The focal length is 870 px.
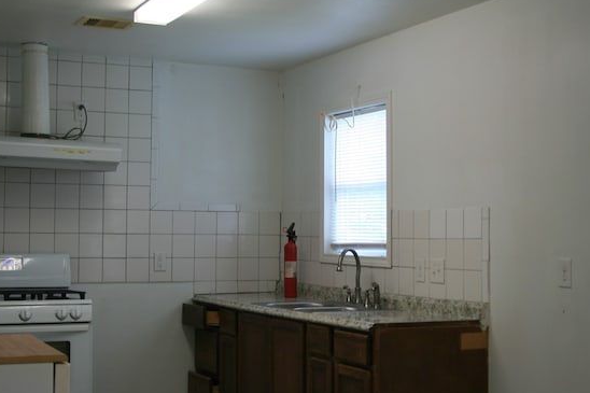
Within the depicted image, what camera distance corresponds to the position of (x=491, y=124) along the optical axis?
4200mm

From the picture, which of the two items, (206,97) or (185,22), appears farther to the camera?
(206,97)

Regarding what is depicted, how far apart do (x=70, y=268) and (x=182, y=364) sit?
3.32 ft

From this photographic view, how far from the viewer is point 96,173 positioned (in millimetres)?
5601

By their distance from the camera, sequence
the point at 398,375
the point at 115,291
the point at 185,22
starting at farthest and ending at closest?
the point at 115,291, the point at 185,22, the point at 398,375

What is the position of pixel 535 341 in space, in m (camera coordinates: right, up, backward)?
(1.07, -0.65, -3.88)

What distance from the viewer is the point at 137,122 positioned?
574 cm

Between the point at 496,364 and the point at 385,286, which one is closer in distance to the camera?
the point at 496,364

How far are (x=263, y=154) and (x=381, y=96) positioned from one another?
1.38m

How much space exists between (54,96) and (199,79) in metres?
1.00

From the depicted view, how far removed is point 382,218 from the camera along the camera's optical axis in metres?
5.07

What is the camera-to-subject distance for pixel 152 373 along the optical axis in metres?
5.71

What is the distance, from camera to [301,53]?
5.54 meters

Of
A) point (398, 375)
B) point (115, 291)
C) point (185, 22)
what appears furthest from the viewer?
point (115, 291)

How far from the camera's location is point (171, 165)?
584cm

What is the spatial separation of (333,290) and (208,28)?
178 cm

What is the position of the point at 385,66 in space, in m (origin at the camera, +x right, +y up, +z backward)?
(0.52, 0.75, -5.00)

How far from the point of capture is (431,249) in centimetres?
456

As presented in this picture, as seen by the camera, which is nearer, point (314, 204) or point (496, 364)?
point (496, 364)

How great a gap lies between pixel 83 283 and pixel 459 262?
8.15ft

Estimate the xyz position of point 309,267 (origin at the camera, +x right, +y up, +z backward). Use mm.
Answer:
(97, -473, -5760)

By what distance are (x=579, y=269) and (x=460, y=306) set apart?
779 millimetres

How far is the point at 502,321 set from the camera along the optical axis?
13.4 ft
